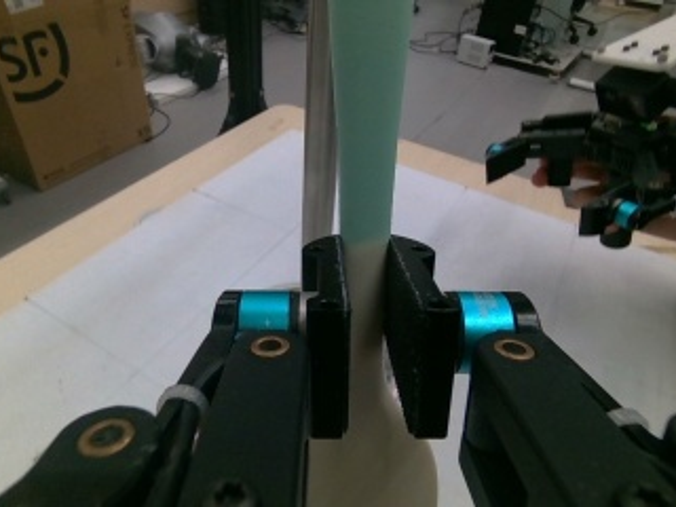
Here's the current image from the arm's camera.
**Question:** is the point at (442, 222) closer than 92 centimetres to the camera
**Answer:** yes

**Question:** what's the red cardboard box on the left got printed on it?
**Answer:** the box is brown, and it says sf

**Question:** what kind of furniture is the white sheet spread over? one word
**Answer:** table

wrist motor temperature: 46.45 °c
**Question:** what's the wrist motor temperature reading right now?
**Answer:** 46.45 °c

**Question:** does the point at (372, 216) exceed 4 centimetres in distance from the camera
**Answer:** yes

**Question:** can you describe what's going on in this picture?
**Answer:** a black gripper with bright blue parts is closed around a tall upright object that's green at the top and beige lower down. it's over a wooden-edged surface covered in white, with a similar black gripper off to the right. behind that there's a grey floor with a cardboard box, cables and other equipment.

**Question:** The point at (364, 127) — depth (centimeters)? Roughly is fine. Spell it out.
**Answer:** eight centimetres

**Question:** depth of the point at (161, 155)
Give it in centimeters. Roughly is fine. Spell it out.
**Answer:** one hundred seventy-nine centimetres

